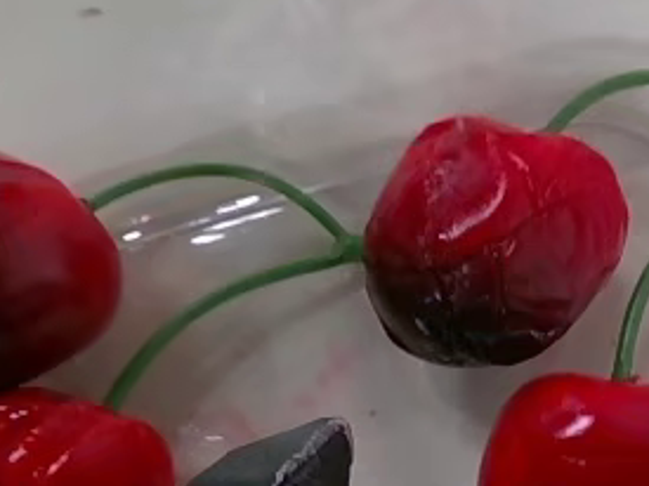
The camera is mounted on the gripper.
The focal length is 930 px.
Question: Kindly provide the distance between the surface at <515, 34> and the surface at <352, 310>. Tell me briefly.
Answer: Somewhere around 1.9 inches.

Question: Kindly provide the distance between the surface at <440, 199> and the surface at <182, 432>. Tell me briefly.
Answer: Somewhere around 2.0 inches.

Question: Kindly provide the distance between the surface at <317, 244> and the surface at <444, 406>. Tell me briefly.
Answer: Somewhere around 1.2 inches.

